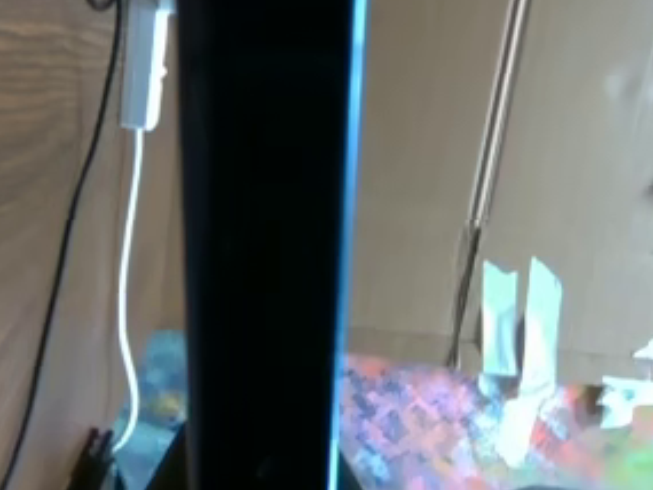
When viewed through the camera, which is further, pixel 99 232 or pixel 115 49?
pixel 99 232

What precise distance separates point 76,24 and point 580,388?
3.268ft

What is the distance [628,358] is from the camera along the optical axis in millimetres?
1189

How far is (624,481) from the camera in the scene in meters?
1.256

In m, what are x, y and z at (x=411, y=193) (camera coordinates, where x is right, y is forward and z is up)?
(0.118, 1.074, 0.075)

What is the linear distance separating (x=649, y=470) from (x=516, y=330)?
33.9 cm

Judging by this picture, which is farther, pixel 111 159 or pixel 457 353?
pixel 457 353

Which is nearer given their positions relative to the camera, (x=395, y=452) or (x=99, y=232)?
(x=99, y=232)

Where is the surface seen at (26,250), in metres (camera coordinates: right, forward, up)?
(-0.169, 0.408, -0.003)

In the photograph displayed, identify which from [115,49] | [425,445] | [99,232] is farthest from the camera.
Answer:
[425,445]

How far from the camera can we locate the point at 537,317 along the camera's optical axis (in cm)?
115.3

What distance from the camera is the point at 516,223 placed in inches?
43.48

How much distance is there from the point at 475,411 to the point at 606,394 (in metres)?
0.203

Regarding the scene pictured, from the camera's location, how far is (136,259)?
0.757 metres

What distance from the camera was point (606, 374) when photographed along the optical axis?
119.4cm

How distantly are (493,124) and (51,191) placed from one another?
0.752 metres

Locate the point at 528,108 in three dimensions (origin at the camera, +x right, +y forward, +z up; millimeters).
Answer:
(280, 1056, 192)

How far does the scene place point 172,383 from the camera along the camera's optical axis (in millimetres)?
1172

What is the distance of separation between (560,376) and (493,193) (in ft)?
1.035

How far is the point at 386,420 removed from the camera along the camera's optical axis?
1.191 metres

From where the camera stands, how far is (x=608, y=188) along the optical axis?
1.103 m

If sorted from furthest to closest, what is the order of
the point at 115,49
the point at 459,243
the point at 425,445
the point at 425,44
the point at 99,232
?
the point at 425,445 > the point at 459,243 > the point at 425,44 > the point at 99,232 > the point at 115,49

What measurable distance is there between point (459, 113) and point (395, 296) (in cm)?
28.3
